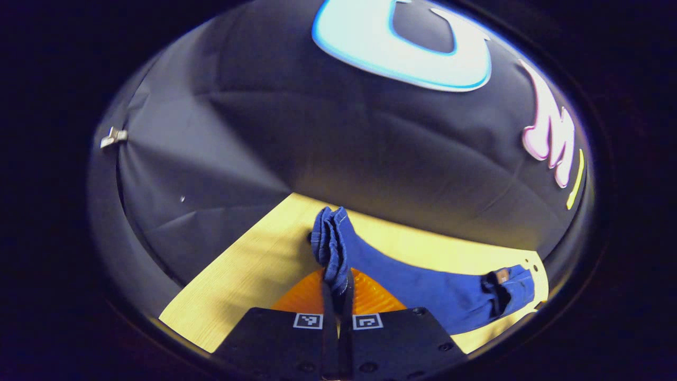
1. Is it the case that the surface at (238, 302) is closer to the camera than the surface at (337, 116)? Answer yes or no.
Yes.
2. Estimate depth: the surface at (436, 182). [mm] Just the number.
287
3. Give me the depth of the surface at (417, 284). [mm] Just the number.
208
